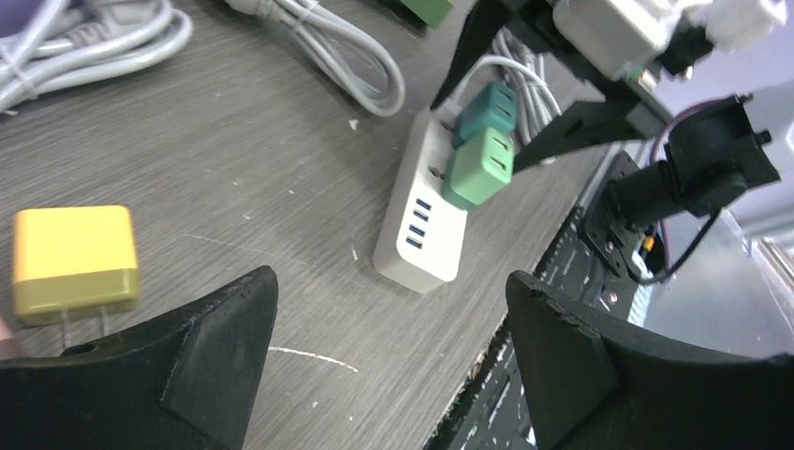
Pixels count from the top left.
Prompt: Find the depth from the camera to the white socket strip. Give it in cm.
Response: about 26 centimetres

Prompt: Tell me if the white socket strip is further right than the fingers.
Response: yes

